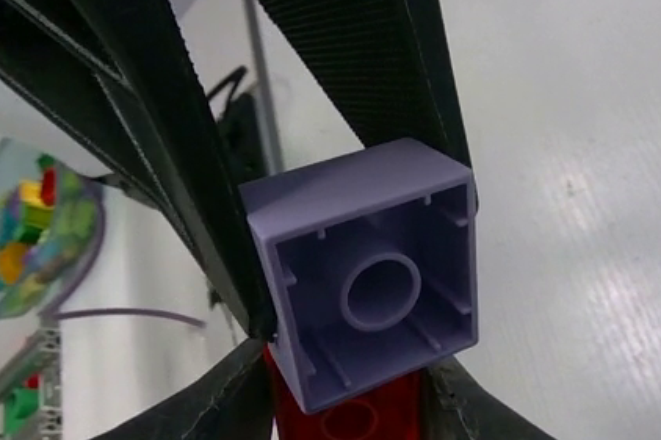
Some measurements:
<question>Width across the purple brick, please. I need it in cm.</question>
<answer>about 3 cm</answer>
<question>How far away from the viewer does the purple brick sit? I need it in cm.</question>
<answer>about 10 cm</answer>
